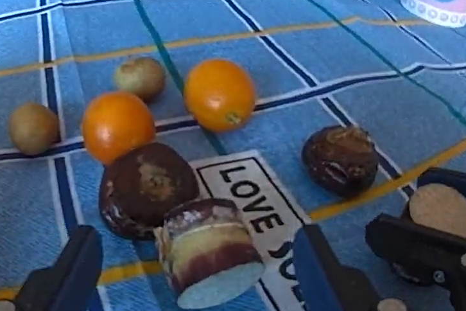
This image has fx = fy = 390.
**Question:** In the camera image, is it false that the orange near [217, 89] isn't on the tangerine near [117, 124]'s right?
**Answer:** yes

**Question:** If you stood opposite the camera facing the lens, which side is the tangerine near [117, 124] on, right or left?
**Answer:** right

